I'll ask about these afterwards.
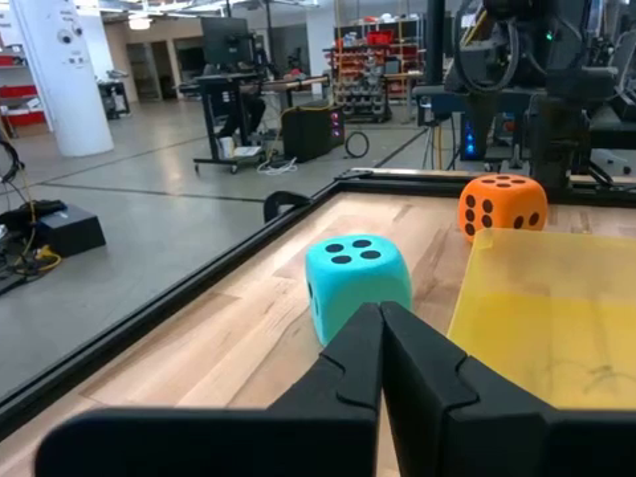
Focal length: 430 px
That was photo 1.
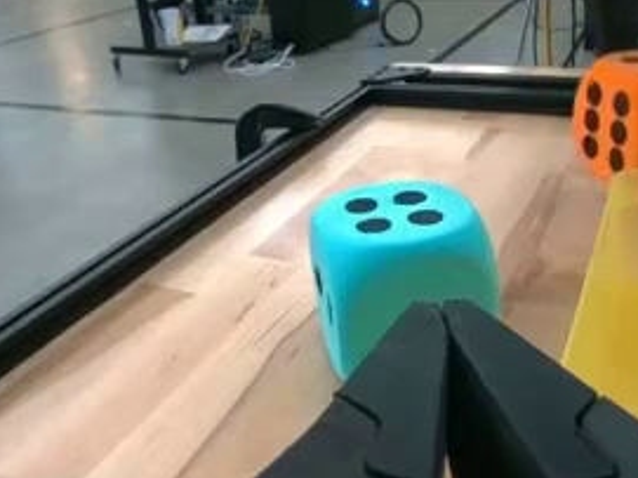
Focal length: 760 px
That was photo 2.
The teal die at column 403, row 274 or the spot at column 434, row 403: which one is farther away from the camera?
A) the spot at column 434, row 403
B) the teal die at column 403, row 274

B

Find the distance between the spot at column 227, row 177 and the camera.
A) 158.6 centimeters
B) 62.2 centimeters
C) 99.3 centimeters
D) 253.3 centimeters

B

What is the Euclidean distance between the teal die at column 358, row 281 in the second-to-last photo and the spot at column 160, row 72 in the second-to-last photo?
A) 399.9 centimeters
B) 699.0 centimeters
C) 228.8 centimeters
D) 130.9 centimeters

B

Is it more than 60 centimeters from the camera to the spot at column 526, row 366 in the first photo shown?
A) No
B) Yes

A

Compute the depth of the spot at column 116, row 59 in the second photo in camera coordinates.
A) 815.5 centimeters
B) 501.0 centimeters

B

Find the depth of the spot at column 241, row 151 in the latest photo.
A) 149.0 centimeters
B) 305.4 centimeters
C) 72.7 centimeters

C

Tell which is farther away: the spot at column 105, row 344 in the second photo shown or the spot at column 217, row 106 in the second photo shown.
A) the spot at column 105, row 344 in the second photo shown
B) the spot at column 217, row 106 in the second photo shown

B

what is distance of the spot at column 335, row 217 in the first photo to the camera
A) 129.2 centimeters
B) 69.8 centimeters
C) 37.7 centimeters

B

